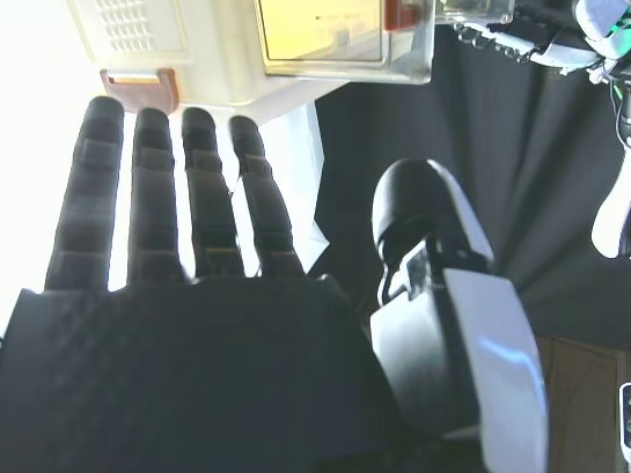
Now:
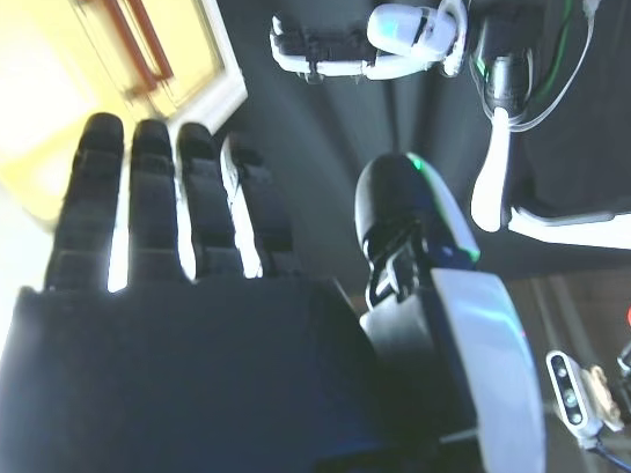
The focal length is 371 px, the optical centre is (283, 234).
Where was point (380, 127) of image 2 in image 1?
[509, 143]
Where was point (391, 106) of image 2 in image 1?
[528, 125]
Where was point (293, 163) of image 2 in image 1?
[409, 156]
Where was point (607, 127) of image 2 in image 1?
out of view
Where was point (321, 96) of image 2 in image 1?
[459, 97]
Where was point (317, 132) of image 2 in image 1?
[443, 132]
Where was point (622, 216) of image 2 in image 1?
out of view
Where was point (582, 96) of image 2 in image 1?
out of view
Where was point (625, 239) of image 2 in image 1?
out of view
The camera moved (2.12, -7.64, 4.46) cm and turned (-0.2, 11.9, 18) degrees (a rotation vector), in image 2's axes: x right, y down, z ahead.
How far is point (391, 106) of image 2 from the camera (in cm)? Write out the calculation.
Match in image 1: (528, 125)
Lens distortion: too large to triangulate
Depth ~ 75.3 cm
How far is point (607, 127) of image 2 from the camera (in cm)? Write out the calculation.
Match in image 1: out of view, so can't triangulate
Depth ~ 73.2 cm
